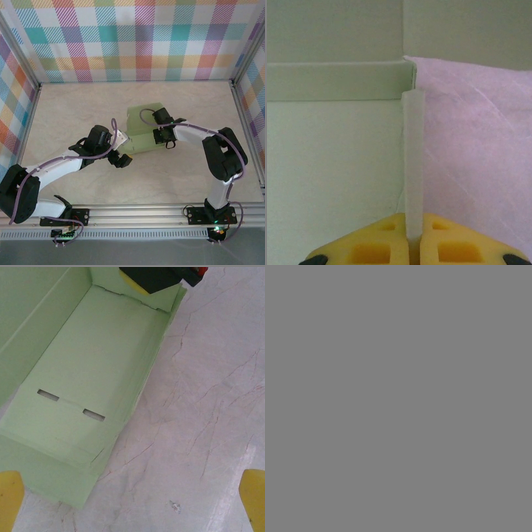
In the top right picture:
### Taking 20 centimeters as the threshold, is the paper box at column 301, row 168 beyond it from the camera?
[a] Yes [b] No
b

### Which one's further back, point column 420, row 214 or point column 350, row 60?
[a] point column 350, row 60 [b] point column 420, row 214
a

### The paper box at column 301, row 168 to point column 469, row 203, how far?
[a] 7.9 centimeters [b] 15.0 centimeters
a

### What's the depth of point column 420, row 202 in this frame?
[a] 8.1 centimeters [b] 4.5 centimeters [c] 14.7 centimeters
a

### How far are point column 481, row 185 and point column 349, row 104 from each other?
[a] 10.2 centimeters [b] 5.0 centimeters [c] 14.5 centimeters [d] 7.1 centimeters
d

### How much distance lies between point column 420, row 202 and point column 350, row 60, point to point?
[a] 15.3 centimeters [b] 7.1 centimeters [c] 70.4 centimeters [d] 32.8 centimeters
b

### Report the depth value at point column 479, row 87.
[a] 23.3 centimeters [b] 11.0 centimeters
b

### Give me the range from the camera to point column 349, row 104.
[a] 12.4 centimeters [b] 24.1 centimeters
a

